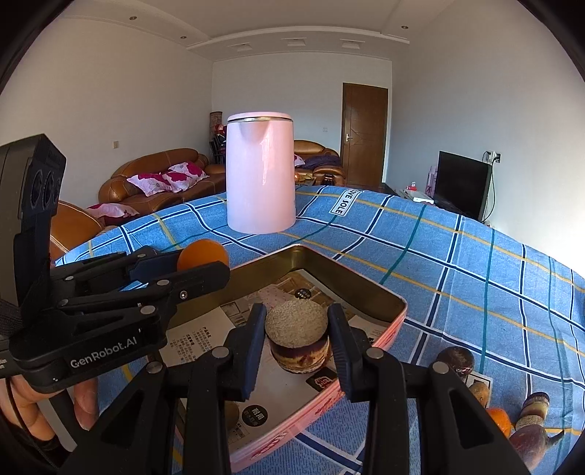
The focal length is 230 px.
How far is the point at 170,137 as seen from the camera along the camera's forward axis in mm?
2829

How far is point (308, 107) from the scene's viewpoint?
3.539 meters

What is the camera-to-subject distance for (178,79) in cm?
251.8

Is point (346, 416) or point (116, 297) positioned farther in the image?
point (346, 416)

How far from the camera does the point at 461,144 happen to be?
147.3cm

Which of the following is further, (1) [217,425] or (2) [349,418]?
(2) [349,418]

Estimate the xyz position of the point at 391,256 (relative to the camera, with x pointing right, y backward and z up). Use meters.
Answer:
(0.153, -0.334, -0.007)

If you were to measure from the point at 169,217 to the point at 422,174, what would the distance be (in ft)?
9.466

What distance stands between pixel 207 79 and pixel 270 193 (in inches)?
183.29

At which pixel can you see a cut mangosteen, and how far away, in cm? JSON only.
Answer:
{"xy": [297, 336], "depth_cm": 10.5}

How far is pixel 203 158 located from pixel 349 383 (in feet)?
12.819

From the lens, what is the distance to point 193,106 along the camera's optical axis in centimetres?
311.9

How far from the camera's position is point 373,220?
0.403m

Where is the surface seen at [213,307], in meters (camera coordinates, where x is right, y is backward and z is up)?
(-0.087, -0.223, -0.059)

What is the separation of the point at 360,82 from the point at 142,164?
12.741 feet

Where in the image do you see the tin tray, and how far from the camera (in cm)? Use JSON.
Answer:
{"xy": [393, 305], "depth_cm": 18.9}

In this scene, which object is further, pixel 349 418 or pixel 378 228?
pixel 378 228

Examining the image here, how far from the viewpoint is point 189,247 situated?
14.7cm

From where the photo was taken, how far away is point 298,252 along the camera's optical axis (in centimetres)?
27.0
